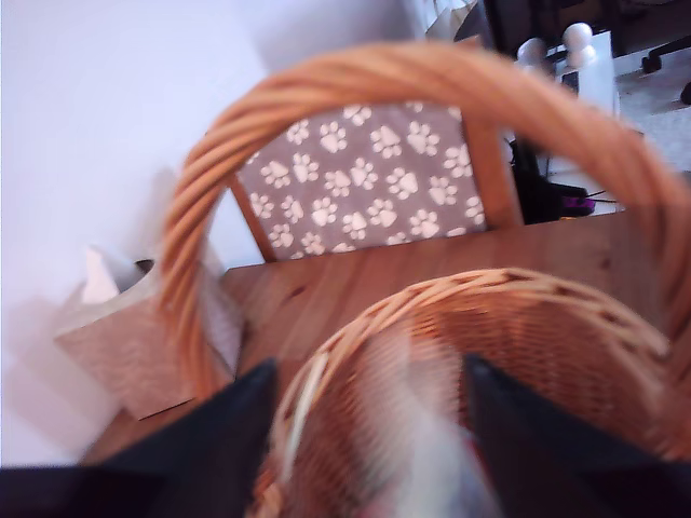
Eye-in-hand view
(1) What's the spatial distance between point (299, 490) and the tissue box seen at (131, 336) (inches)? Return JSON.
Solution: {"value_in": 10.1}
